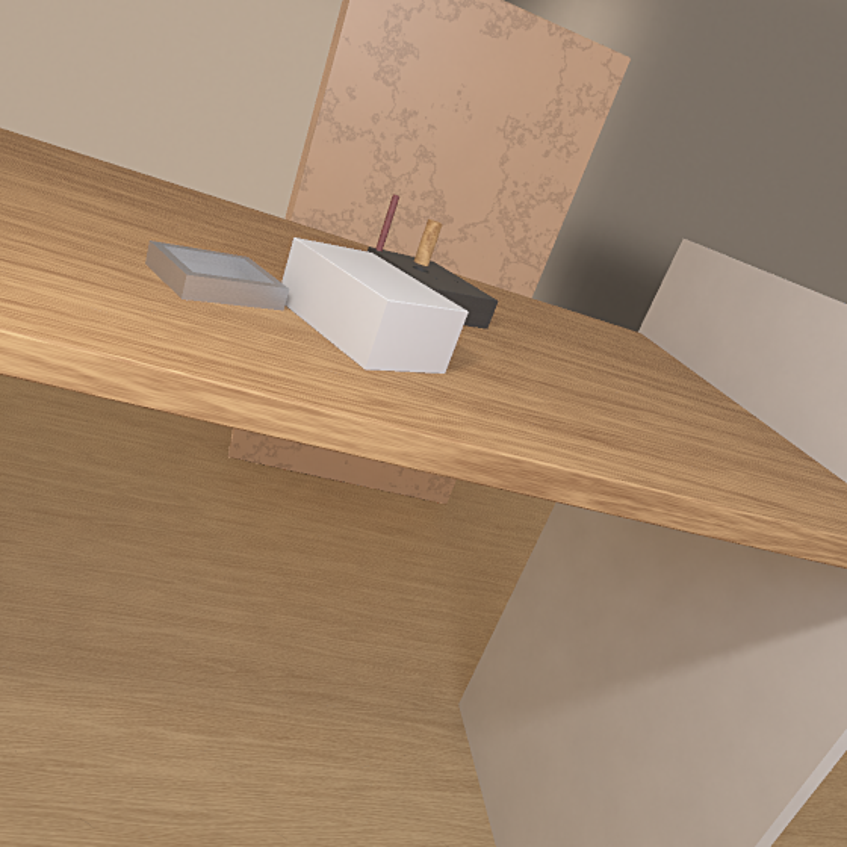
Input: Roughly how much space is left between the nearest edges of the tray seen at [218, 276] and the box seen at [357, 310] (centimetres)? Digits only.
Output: 0.9
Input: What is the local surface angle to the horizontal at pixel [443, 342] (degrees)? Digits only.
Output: 90
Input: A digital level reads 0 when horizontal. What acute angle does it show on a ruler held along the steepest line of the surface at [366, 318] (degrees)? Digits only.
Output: 90
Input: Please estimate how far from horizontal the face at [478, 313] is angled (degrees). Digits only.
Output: 90
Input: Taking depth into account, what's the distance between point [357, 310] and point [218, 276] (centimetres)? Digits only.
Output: 12.1
